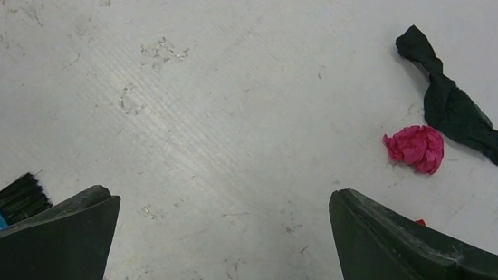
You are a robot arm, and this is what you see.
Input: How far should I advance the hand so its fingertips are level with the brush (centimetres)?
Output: 7.5 cm
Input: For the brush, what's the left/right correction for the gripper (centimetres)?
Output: Left 15.2 cm
